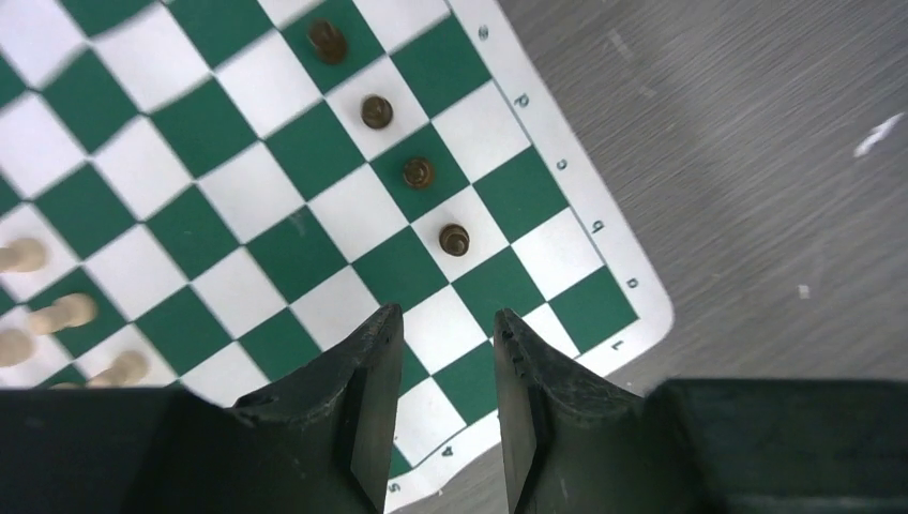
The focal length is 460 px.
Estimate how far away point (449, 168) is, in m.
0.232
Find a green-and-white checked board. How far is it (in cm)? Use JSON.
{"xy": [215, 202], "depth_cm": 22.7}
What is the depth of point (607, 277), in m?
0.248
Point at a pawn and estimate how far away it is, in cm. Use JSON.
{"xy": [74, 310], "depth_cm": 22.0}
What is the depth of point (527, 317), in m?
0.248
